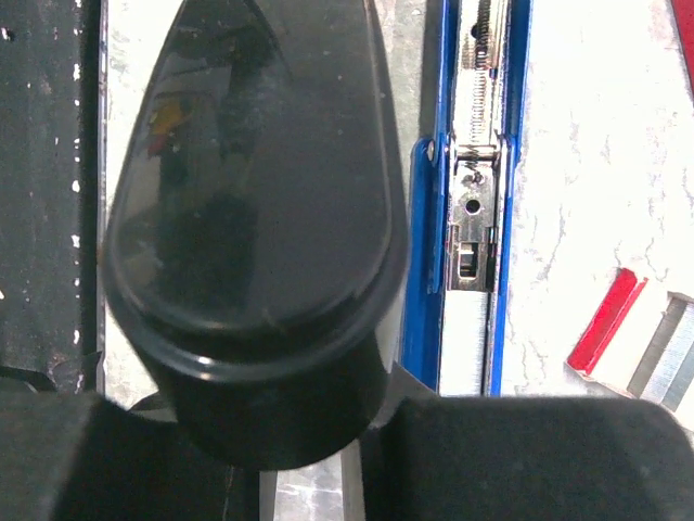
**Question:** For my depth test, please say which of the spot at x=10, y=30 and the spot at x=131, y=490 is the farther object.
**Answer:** The spot at x=10, y=30.

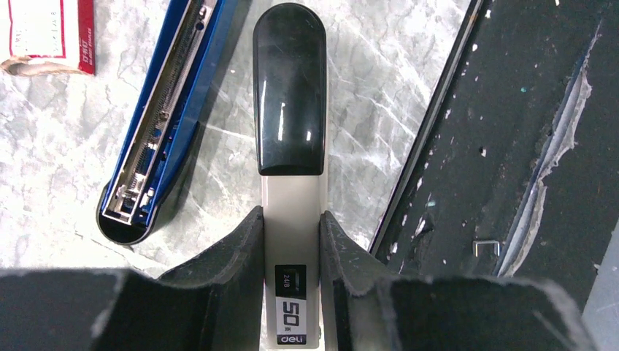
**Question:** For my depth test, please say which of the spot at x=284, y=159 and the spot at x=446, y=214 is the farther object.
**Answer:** The spot at x=446, y=214.

